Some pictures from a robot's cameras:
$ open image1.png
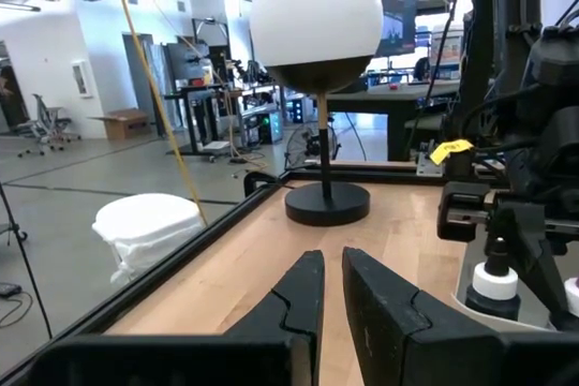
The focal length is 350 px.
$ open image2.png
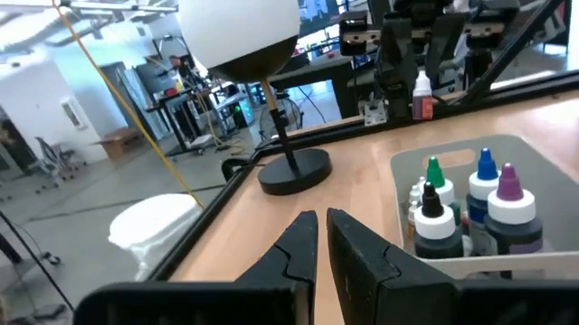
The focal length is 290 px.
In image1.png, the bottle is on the right.
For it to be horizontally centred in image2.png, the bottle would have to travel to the left.
